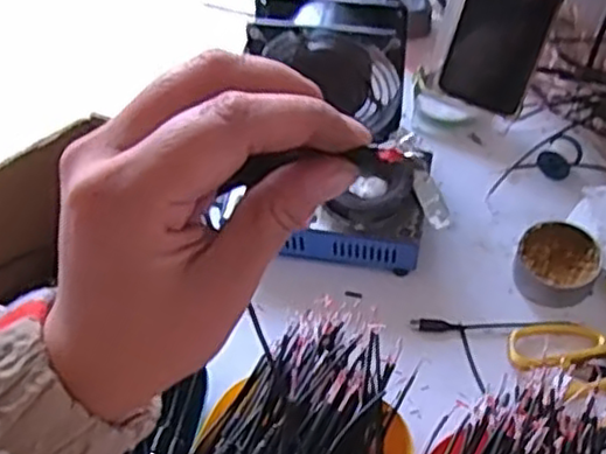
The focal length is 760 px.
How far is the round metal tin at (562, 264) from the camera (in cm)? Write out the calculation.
Edge pixels: (512, 265), (601, 265)
True size ~ 6.8 cm
Apparent size = 601 - 512 = 89 px
Depth = focal length * true size / apparent size = 760 * 6.8 / 89 = 58.1 cm
